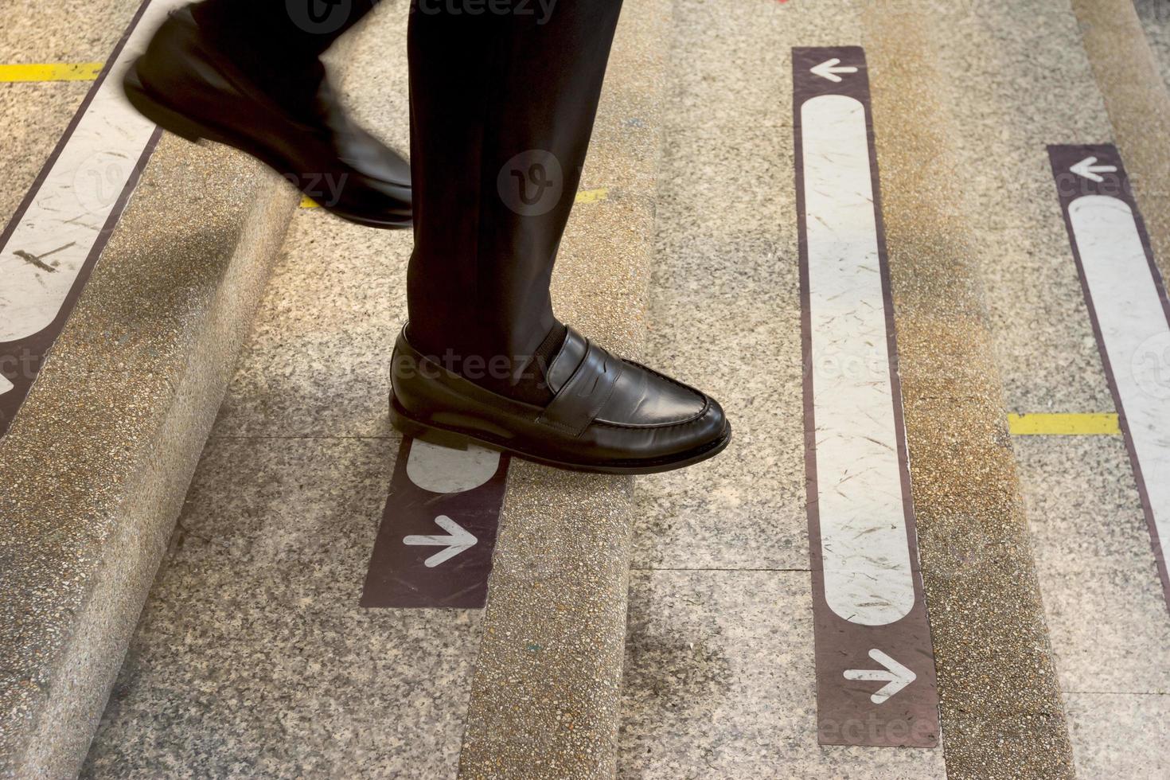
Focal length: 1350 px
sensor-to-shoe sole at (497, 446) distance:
1.20 meters
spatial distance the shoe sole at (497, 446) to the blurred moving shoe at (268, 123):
0.34 meters
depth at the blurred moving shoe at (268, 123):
1.09 meters
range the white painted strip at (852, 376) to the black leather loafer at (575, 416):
0.34 meters
